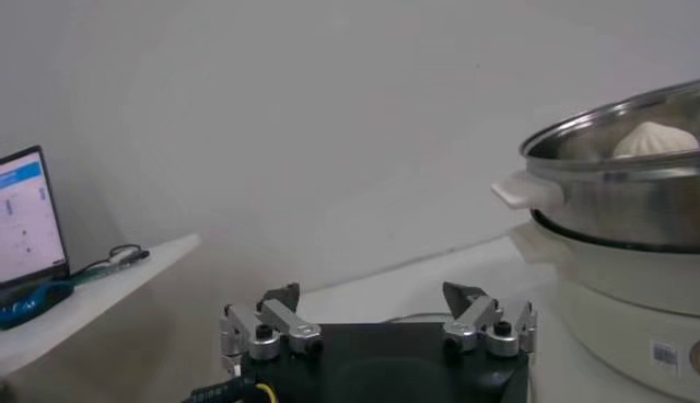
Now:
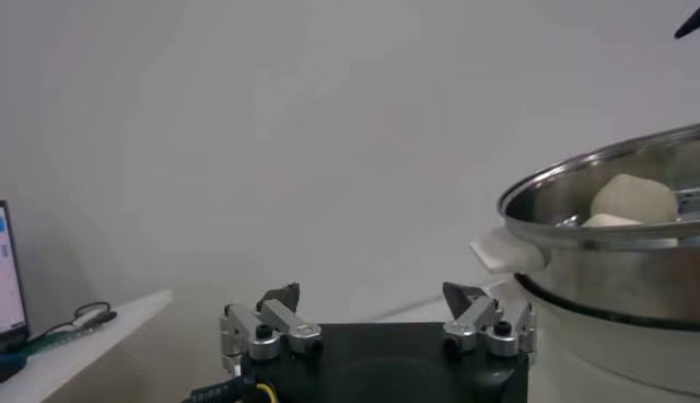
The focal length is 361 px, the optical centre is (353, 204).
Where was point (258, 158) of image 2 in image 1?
[280, 107]
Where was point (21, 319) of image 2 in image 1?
[61, 256]
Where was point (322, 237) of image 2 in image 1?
[341, 187]
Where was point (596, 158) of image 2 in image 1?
[624, 107]
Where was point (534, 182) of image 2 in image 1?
[559, 129]
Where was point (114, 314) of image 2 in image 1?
[147, 253]
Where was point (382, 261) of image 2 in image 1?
[399, 212]
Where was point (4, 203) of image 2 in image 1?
[40, 148]
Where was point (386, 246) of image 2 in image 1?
[404, 198]
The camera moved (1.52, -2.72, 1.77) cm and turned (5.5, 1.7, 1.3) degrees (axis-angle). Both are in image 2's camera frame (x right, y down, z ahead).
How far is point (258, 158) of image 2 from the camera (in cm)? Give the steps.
Same point in image 1: (280, 107)
Lens distortion: small
With the camera's turn undone = (280, 107) rotated by (-5.5, -1.7, -1.3) degrees = (269, 145)
Shift in y = 145 - 158 = -13 px
Pixels from centre = 145 - 204 = -59 px
Depth = (focal length * move down - pixels from centre * move ahead) / shift = (361 * (-2.72) - (-59) * 1.77) / (-13) = (-981.92 - (-104.43)) / (-13) = -877.49 / (-13) = 67.5 cm
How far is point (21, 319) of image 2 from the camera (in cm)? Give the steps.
Same point in image 1: (61, 256)
Lens distortion: small
With the camera's turn undone = (61, 256) rotated by (-5.5, -1.7, -1.3) degrees = (38, 301)
Shift in y = 301 - 319 = -18 px
Pixels from centre = 301 - 204 = 97 px
Depth = (focal length * move down - pixels from centre * move ahead) / shift = (361 * (-2.72) - 97 * 1.77) / (-18) = (-981.92 - 171.69) / (-18) = -1153.61 / (-18) = 64.1 cm
